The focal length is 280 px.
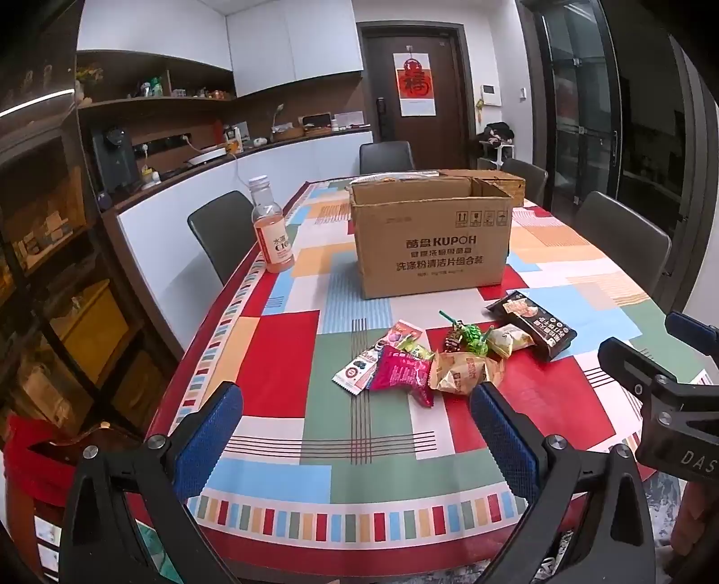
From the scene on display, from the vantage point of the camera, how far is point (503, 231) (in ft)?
1.139

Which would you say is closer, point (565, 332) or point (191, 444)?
point (191, 444)

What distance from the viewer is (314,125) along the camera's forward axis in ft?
6.373

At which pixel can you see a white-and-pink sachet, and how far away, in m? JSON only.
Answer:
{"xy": [355, 375], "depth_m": 0.299}

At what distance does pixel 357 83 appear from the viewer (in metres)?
1.779

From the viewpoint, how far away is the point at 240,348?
37.0 cm

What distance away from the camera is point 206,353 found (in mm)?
366

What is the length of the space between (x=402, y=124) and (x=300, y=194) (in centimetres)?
173.7

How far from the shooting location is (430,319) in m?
0.371

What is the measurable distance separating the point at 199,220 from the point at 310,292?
636 mm

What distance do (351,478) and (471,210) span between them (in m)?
0.344

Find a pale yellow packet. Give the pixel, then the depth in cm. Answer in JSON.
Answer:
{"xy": [510, 339], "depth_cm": 27.8}

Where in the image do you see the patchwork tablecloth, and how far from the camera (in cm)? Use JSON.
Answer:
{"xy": [279, 355], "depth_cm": 35.2}

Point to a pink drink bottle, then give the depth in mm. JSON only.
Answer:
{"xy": [272, 229], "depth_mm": 492}

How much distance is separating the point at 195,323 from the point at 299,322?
925 millimetres

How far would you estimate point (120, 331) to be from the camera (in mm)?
784

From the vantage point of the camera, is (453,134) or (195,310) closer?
(195,310)

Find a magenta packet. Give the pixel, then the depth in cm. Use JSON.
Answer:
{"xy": [402, 373], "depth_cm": 27.0}

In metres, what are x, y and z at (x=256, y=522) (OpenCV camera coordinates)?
(-0.089, 0.194, 0.179)

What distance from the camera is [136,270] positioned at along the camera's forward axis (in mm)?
760

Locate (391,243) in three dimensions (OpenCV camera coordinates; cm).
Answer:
(4.8, -8.4, 36.1)

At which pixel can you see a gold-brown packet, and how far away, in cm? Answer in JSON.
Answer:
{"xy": [465, 373], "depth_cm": 25.0}

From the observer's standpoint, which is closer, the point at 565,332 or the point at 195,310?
the point at 565,332
